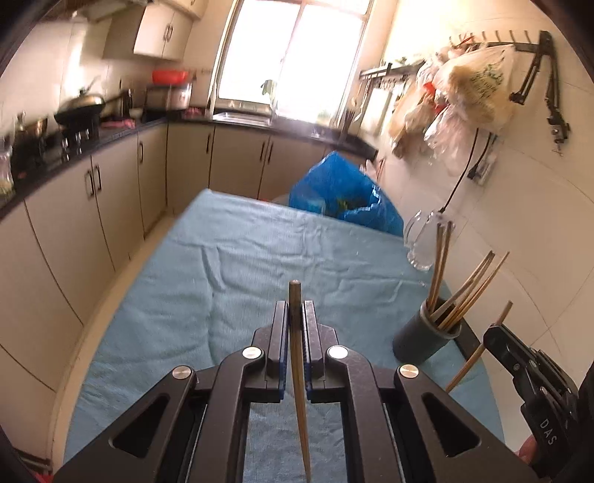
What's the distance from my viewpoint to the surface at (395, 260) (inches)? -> Close to 22.0 inches.
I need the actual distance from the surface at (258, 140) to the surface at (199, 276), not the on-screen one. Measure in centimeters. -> About 123.0 centimeters, straight-line.
